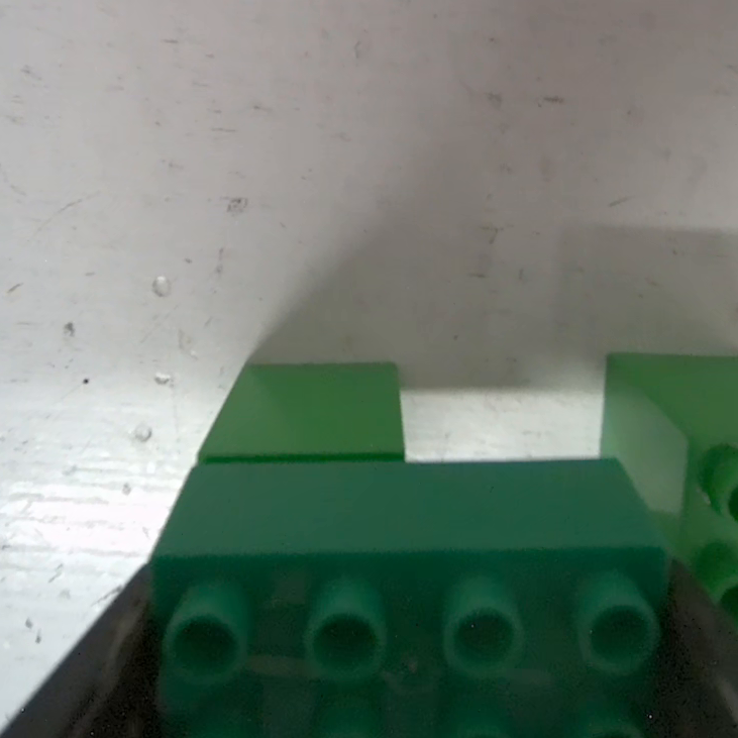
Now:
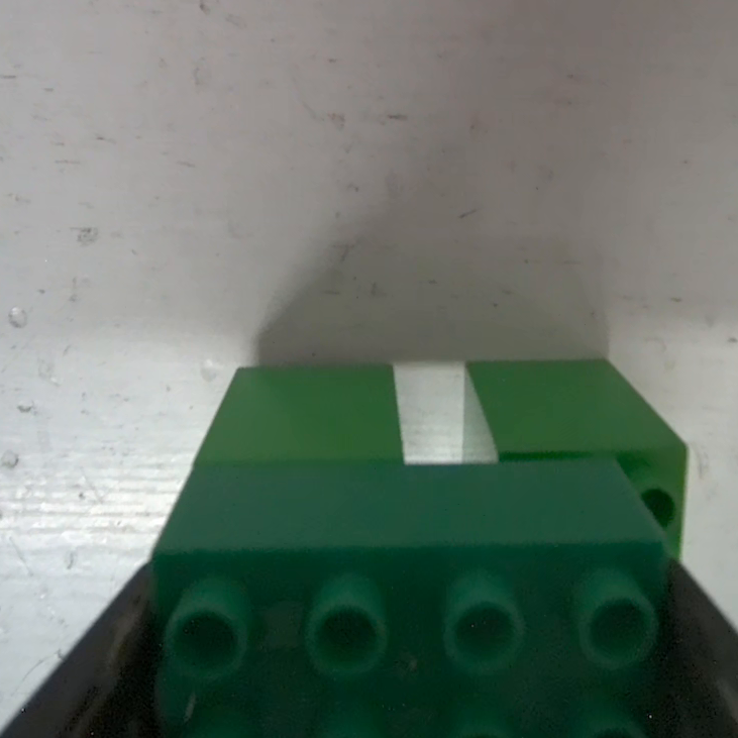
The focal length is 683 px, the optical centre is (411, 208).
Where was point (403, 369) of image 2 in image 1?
[543, 357]
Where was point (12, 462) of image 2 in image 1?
[145, 436]
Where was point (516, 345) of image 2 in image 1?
[658, 338]
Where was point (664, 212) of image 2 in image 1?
out of view
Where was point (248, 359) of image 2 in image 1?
[389, 341]
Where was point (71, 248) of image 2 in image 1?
[220, 218]
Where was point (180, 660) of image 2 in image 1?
on the gripper
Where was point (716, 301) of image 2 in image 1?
out of view
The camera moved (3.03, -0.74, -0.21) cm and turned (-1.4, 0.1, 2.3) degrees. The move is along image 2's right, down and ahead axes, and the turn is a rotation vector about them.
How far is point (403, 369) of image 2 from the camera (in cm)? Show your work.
In image 1: (543, 357)
Lens distortion: small, but non-square pixels can throw off triangulation
Estimated depth ~ 14.6 cm
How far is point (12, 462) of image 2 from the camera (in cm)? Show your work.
In image 1: (145, 436)
Lens distortion: small, but non-square pixels can throw off triangulation
Estimated depth ~ 14.2 cm
